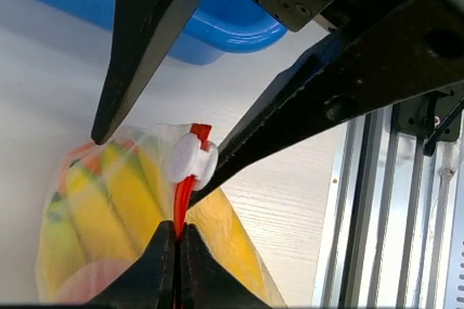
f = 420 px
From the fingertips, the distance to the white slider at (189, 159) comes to 35 millimetres.
